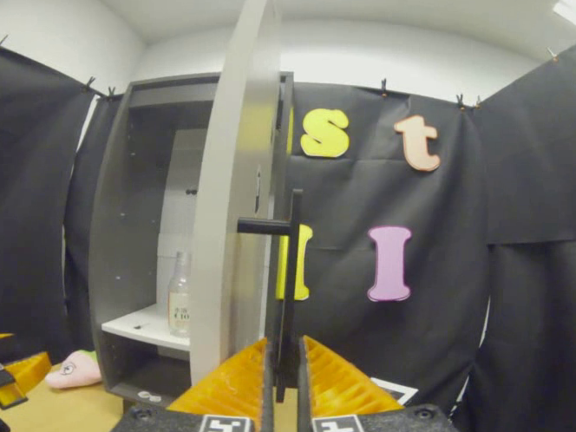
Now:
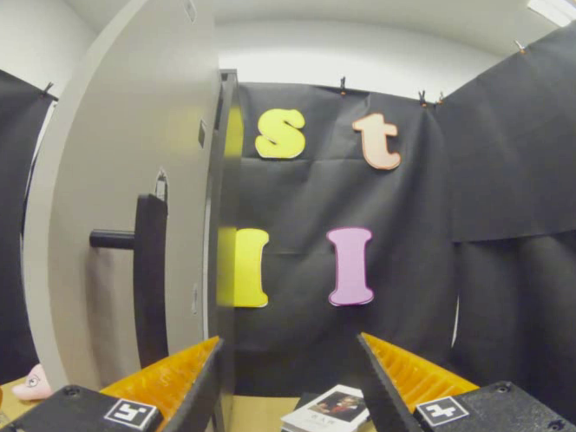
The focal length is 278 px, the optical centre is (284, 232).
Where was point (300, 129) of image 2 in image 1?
[344, 129]
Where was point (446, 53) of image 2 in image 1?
[481, 56]
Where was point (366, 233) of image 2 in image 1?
[406, 232]
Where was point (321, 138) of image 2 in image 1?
[364, 138]
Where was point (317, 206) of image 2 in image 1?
[359, 204]
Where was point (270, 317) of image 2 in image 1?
[310, 310]
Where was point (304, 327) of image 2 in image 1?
[342, 321]
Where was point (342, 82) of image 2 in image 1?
[383, 84]
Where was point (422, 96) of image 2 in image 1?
[460, 100]
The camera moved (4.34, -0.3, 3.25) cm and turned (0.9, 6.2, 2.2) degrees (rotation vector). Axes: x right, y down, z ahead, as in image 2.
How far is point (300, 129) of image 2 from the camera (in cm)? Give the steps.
In image 1: (344, 129)
Lens distortion: too large to triangulate
Estimated depth ≈ 94.0 cm
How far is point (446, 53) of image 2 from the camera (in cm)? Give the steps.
In image 1: (481, 56)
Lens distortion: too large to triangulate
Estimated depth ≈ 97.9 cm
